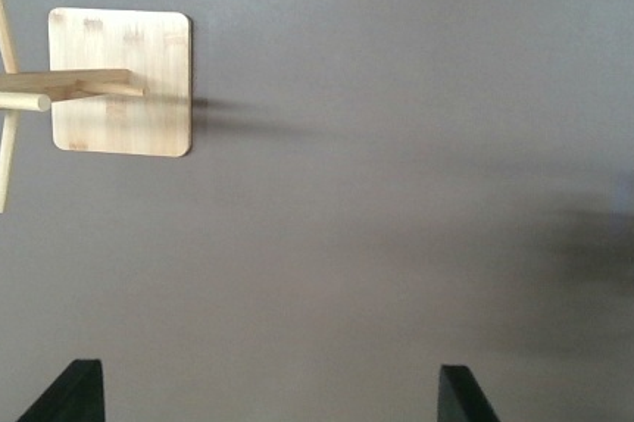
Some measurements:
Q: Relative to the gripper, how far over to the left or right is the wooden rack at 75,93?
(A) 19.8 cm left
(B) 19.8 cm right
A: (A) 19.8 cm left
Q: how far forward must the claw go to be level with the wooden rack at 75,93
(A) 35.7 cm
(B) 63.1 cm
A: (A) 35.7 cm
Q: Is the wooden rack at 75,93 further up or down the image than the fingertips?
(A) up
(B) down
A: (A) up
